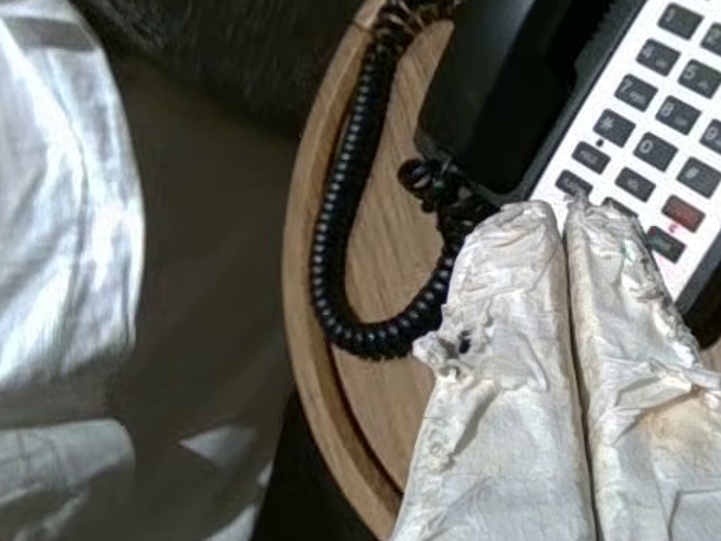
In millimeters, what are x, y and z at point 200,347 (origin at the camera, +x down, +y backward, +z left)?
(57, -678, 114)

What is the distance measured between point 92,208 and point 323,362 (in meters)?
0.224

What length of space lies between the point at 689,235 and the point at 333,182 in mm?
187

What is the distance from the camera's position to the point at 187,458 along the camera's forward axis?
697 mm

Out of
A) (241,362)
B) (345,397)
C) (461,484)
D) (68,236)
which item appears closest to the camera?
(461,484)

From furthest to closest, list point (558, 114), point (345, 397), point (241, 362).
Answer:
point (241, 362), point (345, 397), point (558, 114)

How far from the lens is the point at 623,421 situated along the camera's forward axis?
87mm

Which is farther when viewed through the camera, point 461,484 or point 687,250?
point 687,250

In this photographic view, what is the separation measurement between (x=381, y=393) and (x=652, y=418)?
1.043ft

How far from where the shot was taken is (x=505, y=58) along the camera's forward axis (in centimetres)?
32.8

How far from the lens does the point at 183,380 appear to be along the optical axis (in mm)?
675

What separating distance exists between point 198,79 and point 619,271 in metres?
0.518

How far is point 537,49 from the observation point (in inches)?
12.95

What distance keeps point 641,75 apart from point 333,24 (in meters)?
0.360

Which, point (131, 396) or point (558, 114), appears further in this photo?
point (131, 396)

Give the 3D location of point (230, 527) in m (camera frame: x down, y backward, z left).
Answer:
(0.209, -0.744, 0.102)

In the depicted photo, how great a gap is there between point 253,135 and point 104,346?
0.186 meters

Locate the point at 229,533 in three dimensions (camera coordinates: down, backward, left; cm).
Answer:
(21.2, -74.2, 10.3)

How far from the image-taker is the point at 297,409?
0.769 m

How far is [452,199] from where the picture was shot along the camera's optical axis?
36.7cm

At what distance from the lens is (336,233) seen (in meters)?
0.435

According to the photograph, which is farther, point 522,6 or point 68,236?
point 68,236

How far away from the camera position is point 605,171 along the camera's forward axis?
33.0cm
